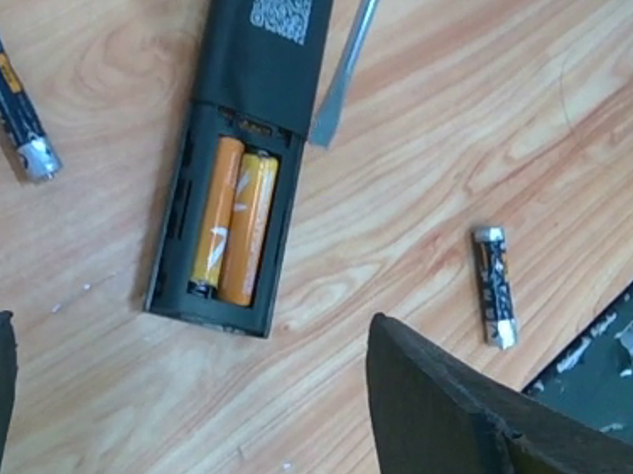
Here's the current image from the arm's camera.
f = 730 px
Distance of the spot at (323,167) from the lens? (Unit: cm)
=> about 24.1 cm
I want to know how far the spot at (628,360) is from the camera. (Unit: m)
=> about 0.311 m
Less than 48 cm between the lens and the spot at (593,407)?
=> yep
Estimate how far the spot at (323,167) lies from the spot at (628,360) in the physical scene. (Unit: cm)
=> about 15.6 cm
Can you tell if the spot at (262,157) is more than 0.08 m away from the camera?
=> yep
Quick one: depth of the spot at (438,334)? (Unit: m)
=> about 0.261 m
